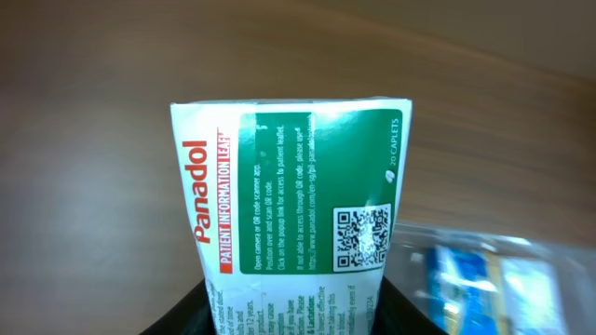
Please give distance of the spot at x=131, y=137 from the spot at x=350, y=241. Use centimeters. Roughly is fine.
39 centimeters
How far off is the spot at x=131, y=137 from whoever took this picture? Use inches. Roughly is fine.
15 inches
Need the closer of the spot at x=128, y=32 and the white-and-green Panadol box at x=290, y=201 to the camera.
the white-and-green Panadol box at x=290, y=201
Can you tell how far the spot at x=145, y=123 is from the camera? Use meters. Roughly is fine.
0.39 meters
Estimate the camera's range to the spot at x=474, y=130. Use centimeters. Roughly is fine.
50 centimeters
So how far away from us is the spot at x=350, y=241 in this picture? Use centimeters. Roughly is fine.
6 centimeters
